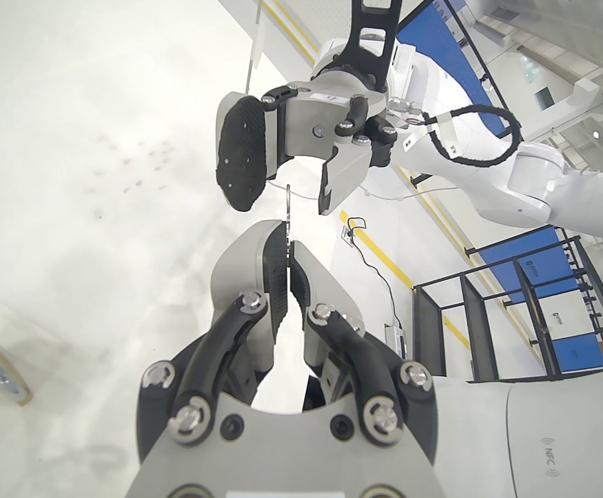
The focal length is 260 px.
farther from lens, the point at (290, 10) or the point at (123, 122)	the point at (290, 10)
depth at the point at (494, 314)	4.28 meters
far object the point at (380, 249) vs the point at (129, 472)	the point at (380, 249)
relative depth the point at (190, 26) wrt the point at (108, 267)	0.18 meters
